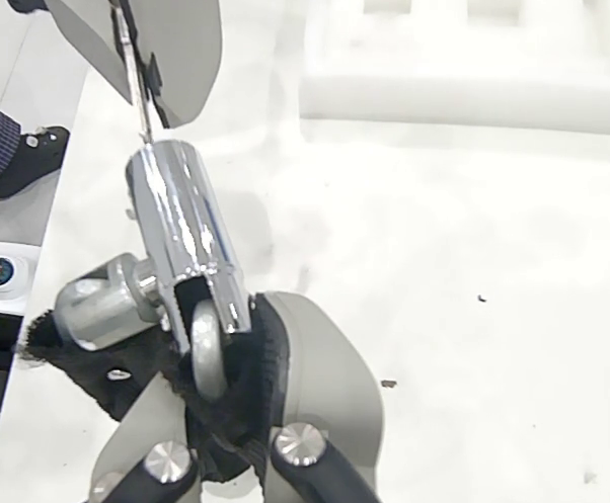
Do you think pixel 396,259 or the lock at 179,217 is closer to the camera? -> Looks like the lock at 179,217.
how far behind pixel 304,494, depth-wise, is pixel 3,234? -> About 107.9 centimeters.
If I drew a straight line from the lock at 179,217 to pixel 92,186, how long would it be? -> Close to 36.8 centimeters.
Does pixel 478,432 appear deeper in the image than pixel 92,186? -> No.
